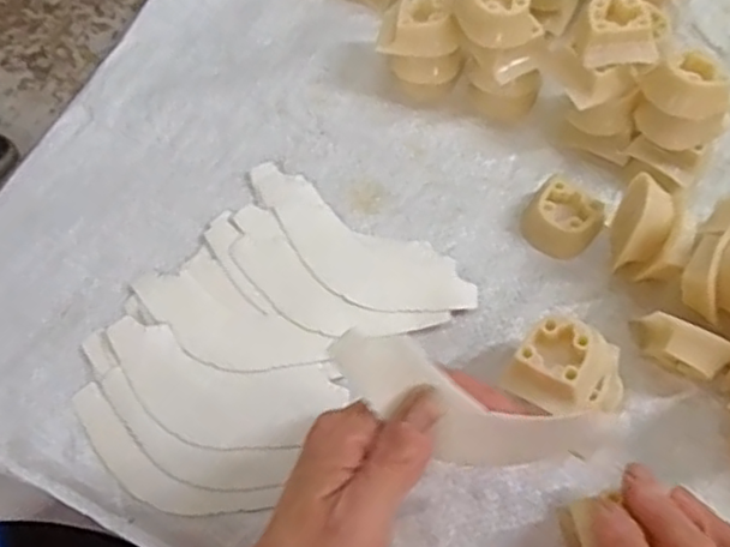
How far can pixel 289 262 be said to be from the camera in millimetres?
406

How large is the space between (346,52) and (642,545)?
0.322 m

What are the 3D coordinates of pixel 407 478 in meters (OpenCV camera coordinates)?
(0.015, 0.071, 0.266)

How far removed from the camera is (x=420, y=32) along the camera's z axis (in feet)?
1.393

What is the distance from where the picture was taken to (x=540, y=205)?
40.6 centimetres

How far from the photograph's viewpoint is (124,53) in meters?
0.473

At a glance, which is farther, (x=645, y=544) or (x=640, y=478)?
(x=640, y=478)

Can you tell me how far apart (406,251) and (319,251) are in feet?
0.152

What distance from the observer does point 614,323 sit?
391 millimetres

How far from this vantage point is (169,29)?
1.569ft

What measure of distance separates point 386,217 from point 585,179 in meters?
0.115

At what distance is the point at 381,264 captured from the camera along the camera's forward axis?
40.7cm

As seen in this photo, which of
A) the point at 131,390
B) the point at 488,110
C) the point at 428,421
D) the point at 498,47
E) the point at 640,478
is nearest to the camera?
the point at 428,421

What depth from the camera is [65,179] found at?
0.429 meters

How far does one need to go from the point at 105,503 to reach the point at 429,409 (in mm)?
182

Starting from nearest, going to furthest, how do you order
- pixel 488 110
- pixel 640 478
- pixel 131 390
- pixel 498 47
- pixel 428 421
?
pixel 428 421
pixel 640 478
pixel 131 390
pixel 498 47
pixel 488 110

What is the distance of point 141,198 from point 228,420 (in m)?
0.139

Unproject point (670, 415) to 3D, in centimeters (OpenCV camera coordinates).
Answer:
(14.8, 6.9, 37.2)

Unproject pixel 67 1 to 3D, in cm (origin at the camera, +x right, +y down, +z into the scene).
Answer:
(-19.3, -17.6, 49.8)

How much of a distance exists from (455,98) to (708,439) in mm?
233

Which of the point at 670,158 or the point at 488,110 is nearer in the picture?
the point at 670,158

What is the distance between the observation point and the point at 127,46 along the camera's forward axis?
1.558 ft

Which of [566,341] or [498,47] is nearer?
[566,341]
